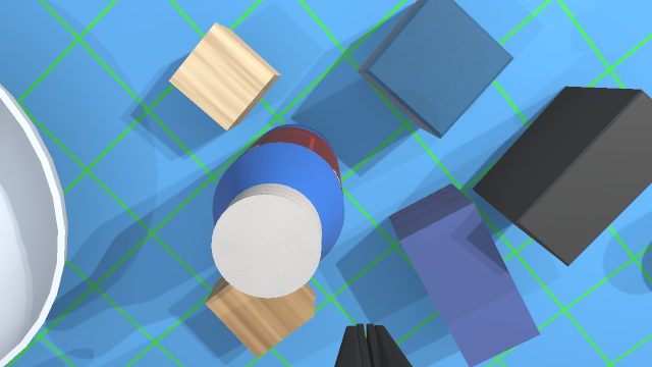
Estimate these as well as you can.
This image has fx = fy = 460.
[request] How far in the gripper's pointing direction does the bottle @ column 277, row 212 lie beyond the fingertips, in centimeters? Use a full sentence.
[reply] The along-axis distance from the fingertips to the bottle @ column 277, row 212 works out to 1.2 centimeters.
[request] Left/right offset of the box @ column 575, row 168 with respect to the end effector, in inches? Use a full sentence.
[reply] Measured left/right from the fingertips, the box @ column 575, row 168 sits 3.4 inches right.
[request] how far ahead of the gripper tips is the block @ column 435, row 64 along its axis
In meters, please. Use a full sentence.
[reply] To be level with the block @ column 435, row 64, the gripper must still advance 0.078 meters.
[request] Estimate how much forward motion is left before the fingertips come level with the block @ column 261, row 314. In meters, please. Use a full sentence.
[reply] For the fingertips to be even with the block @ column 261, row 314, the arm must advance 0.099 meters.
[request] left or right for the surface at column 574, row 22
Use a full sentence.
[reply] The surface at column 574, row 22 is positioned to the gripper's right.
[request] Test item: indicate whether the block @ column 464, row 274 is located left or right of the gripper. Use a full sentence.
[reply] In the photo, the block @ column 464, row 274 is found to the right of the gripper.
